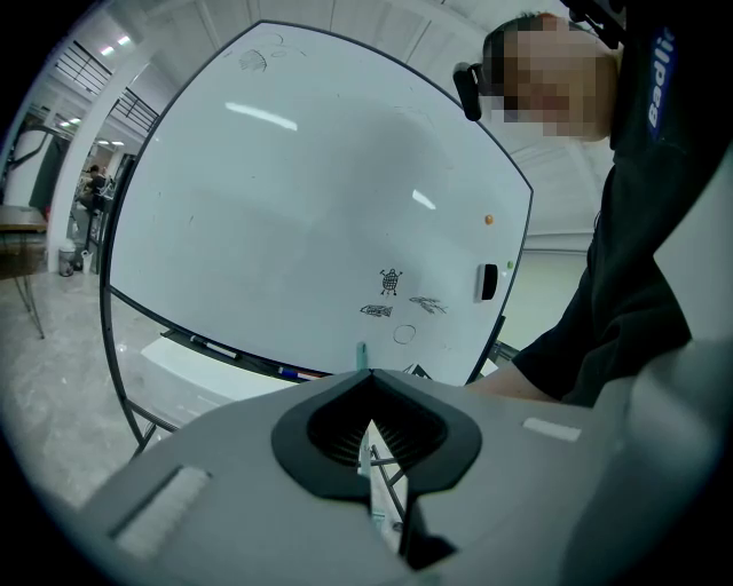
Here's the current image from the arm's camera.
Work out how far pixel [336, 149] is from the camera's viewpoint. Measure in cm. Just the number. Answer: 29.7
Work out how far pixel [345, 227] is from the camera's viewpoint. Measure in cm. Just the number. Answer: 33.5
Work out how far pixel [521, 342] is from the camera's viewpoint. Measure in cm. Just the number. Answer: 204.7
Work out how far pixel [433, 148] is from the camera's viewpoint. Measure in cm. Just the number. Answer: 35.6
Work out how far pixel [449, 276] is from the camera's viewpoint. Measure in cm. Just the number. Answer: 43.5
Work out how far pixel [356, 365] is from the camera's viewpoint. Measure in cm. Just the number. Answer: 39.8
